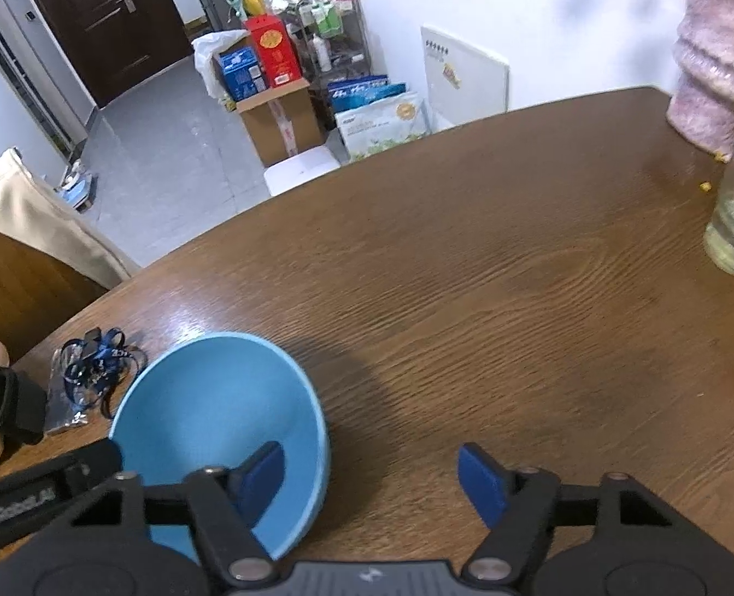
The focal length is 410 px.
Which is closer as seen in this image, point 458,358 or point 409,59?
point 458,358

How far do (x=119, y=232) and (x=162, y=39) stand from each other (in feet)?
9.063

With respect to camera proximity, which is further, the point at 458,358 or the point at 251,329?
the point at 251,329

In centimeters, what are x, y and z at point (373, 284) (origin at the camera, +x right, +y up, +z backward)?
(0.5, 1.0, -31.7)

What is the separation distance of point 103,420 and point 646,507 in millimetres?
381

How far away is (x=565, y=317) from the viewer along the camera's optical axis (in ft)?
0.888

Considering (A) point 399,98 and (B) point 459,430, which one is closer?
(B) point 459,430

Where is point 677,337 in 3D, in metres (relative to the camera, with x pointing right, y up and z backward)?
(0.236, -0.021, -0.242)

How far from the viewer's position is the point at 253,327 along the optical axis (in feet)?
1.037

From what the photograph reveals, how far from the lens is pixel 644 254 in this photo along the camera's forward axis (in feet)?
0.947

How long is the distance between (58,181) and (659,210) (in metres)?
3.204

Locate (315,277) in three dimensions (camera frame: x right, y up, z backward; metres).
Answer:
(-0.042, 0.017, -0.332)

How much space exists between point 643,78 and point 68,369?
87.6 centimetres

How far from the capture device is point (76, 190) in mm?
1928

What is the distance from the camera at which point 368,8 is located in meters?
1.322

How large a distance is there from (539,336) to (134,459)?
0.283 meters

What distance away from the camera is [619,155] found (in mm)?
365

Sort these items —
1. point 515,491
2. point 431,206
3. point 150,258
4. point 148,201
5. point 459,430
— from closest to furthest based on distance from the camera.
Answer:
point 515,491 → point 459,430 → point 431,206 → point 150,258 → point 148,201

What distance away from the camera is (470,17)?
84.0 centimetres

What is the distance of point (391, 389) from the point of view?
0.265 metres

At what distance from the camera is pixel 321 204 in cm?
38.3

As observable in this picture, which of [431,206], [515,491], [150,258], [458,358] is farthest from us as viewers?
[150,258]

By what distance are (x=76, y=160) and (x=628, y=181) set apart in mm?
3463
